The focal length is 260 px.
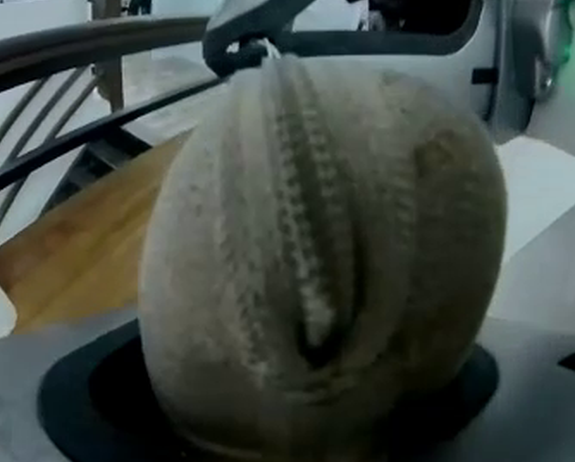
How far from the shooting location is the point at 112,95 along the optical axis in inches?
64.02

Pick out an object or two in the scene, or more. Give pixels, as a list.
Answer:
- fabric glasses case (400, 295)

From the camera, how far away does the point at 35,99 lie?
109.6 centimetres

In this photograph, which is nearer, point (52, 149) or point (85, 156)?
point (52, 149)

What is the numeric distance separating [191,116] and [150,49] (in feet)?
6.092

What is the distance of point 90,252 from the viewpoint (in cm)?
36.6

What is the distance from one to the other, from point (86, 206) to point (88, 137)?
0.174m

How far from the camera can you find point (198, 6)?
2.402m

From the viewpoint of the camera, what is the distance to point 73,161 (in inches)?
61.45

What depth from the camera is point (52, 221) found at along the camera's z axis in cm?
36.7

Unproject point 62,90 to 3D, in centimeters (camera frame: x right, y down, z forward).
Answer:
(-155.2, -88.0, 124.0)

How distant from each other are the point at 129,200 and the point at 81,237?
0.113 meters

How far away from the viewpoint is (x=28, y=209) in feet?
4.243

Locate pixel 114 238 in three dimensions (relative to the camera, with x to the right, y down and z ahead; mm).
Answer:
(-290, 25, 395)

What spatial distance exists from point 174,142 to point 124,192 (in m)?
0.212

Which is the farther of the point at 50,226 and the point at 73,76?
the point at 73,76

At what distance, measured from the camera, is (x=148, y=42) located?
0.429 meters

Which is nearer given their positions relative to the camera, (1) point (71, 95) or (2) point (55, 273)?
(2) point (55, 273)
